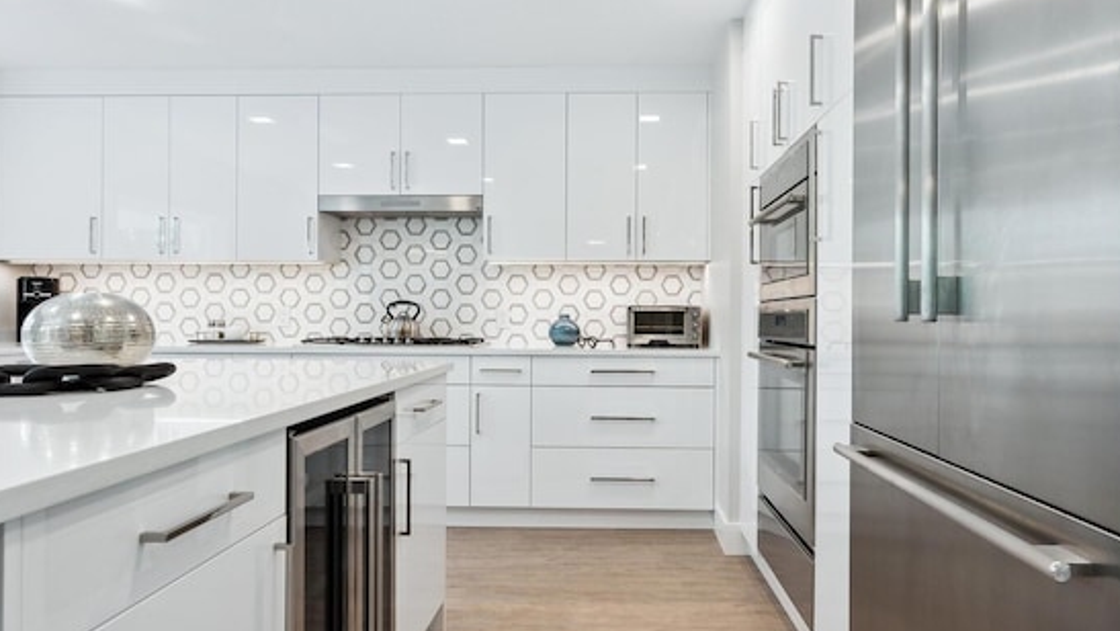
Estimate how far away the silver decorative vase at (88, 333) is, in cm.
163.2
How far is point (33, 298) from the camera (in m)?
4.764
